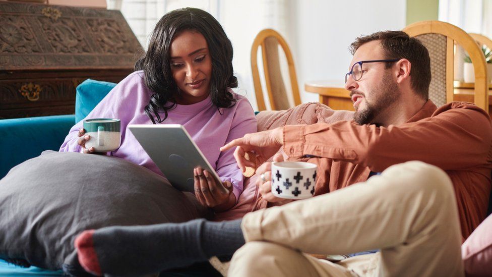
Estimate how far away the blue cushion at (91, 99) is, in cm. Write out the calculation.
Endpoints: (113, 82), (75, 123)
Real span ≈ 21.8 cm
Apparent span = √((113 − 75)² + (123 − 82)²) = 56 px
Focal length ≈ 550 px
Distance = focal length × real span ÷ apparent span = 550 × 21.8 ÷ 56 = 214.1 cm
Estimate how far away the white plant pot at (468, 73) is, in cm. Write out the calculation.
Endpoints: (468, 62), (469, 83)
Real span ≈ 10.7 cm
Apparent span = √((469 − 468)² + (83 − 62)²) = 21 px
Distance = focal length × real span ÷ apparent span = 550 × 10.7 ÷ 21 = 280.2 cm
